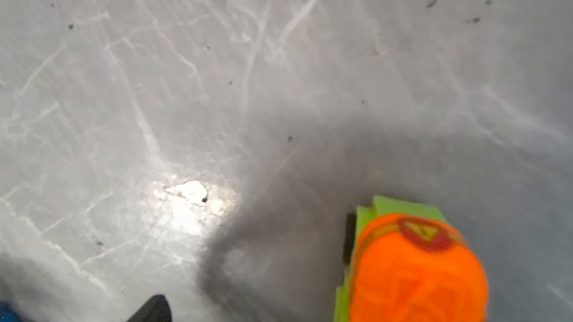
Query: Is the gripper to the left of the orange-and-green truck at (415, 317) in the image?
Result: Yes.
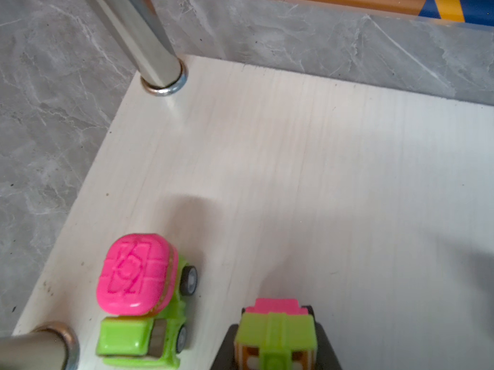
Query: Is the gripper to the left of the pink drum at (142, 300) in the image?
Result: No.
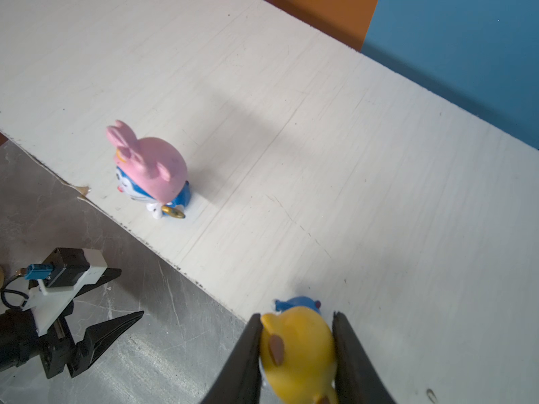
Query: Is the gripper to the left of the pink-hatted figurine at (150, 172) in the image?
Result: No.
